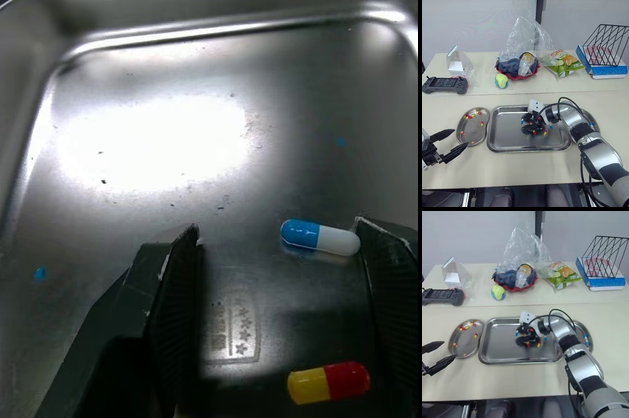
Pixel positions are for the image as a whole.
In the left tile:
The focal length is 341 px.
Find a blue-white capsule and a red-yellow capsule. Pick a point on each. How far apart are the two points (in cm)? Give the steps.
Blue-white capsule: at (319, 237), depth ≈ 9.9 cm
Red-yellow capsule: at (327, 382), depth ≈ 8.1 cm
Offset in the image plane ≈ 3.4 cm
Depth offset = 9.9 - 8.1 = 1.8 cm
Total distance = sqrt(offset in the image plane^2 + depth offset^2) = sqrt(3.4^2 + 1.8^2) = 3.8 cm
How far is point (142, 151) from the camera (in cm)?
12.2
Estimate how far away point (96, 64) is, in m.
0.15
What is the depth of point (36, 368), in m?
0.09
